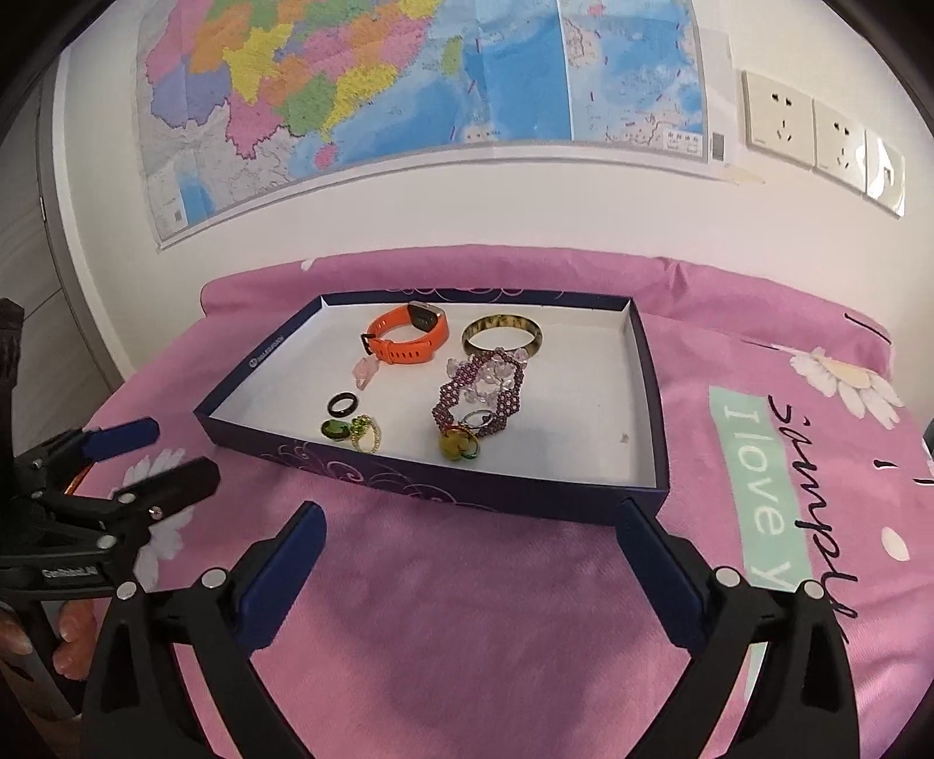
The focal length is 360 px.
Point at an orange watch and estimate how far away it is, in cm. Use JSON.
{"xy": [426, 317], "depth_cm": 28.8}
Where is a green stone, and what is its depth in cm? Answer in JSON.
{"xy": [338, 431], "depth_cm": 20.9}
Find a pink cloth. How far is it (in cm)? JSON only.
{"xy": [439, 631], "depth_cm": 11.8}
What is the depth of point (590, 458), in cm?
18.5
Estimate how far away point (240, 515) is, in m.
0.17
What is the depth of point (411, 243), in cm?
37.5
